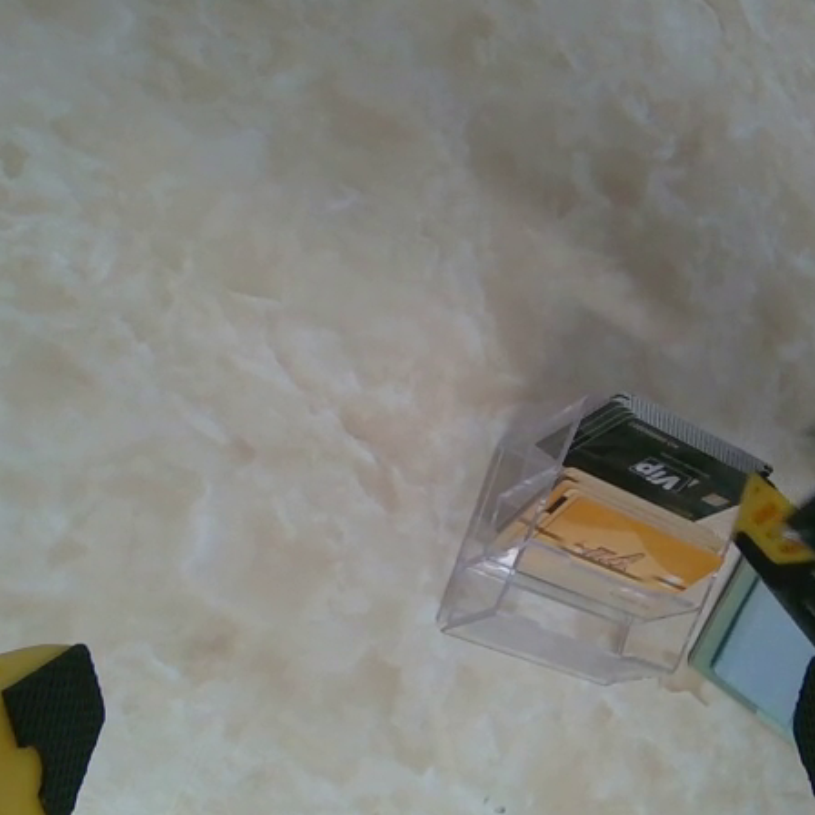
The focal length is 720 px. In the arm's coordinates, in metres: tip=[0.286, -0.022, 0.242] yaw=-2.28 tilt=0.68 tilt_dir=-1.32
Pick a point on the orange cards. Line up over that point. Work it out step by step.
Orange cards: pixel (623, 539)
Where the gripper would land: (218, 546)
Error right in the image ≈ 0.166 m
Error up in the image ≈ 0.003 m
Image right, in the arm's axes = (cos(yaw), sin(yaw)) = (cos(-2.28), sin(-2.28)) = (-0.651, -0.759)
Image up, in the arm's axes = (-sin(yaw), cos(yaw)) = (0.759, -0.651)
Move = error right · image right + error up · image up = 0.166 · (-0.651, -0.759) + 0.003 · (0.759, -0.651) = (-0.106, -0.128) m
Target = tip + move = (0.286, -0.022) + (-0.106, -0.128) = (0.180, -0.150) m
Length of the move = √((-0.106)² + (-0.128)²) = 0.166 m
Already lined up (within 0.02 m)? 0.166 ≥ 0.02, so no
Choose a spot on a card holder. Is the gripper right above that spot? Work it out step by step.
Card holder: pixel (592, 612)
Where the gripper would land: (218, 546)
Error right in the image ≈ 0.186 m
Error up in the image ≈ -0.038 m
Image right, in the arm's axes = (cos(yaw), sin(yaw)) = (cos(-2.28), sin(-2.28)) = (-0.651, -0.759)
Image up, in the arm's axes = (-sin(yaw), cos(yaw)) = (0.759, -0.651)
Move = error right · image right + error up · image up = 0.186 · (-0.651, -0.759) + (-0.038) · (0.759, -0.651) = (-0.150, -0.116) m
Target = tip + move = (0.286, -0.022) + (-0.150, -0.116) = (0.136, -0.138) m
Length of the move = √((-0.150)² + (-0.116)²) = 0.190 m
Lined up (within 0.02 m)? 0.190 ≥ 0.02, so no
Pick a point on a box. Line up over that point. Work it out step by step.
Box: pixel (539, 619)
Where the gripper would land: (218, 546)
Error right in the image ≈ 0.156 m
Error up in the image ≈ -0.040 m
Image right, in the arm's axes = (cos(yaw), sin(yaw)) = (cos(-2.28), sin(-2.28)) = (-0.651, -0.759)
Image up, in the arm's axes = (-sin(yaw), cos(yaw)) = (0.759, -0.651)
Move = error right · image right + error up · image up = 0.156 · (-0.651, -0.759) + (-0.040) · (0.759, -0.651) = (-0.132, -0.092) m
Target = tip + move = (0.286, -0.022) + (-0.132, -0.092) = (0.154, -0.114) m
Length of the move = √((-0.132)² + (-0.092)²) = 0.161 m
Already lined up (within 0.02 m)? 0.161 ≥ 0.02, so no
